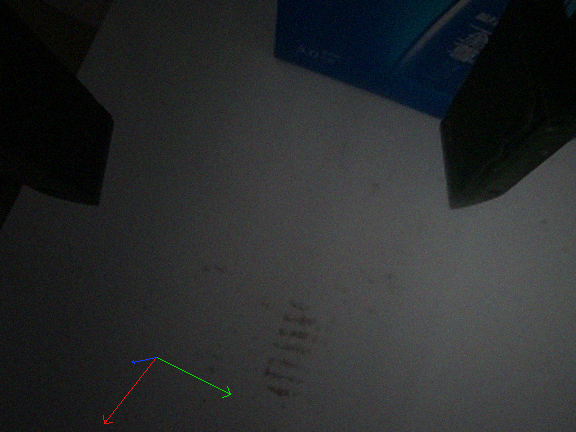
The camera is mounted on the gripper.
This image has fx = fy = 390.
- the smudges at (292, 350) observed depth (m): 0.31
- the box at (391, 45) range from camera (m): 0.26
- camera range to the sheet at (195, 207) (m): 0.32
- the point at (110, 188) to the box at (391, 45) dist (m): 0.23
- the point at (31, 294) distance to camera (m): 0.30
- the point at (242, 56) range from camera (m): 0.33
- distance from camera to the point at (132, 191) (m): 0.31
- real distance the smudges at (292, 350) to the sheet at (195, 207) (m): 0.14
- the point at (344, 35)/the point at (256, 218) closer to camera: point at (344, 35)
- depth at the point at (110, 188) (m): 0.31
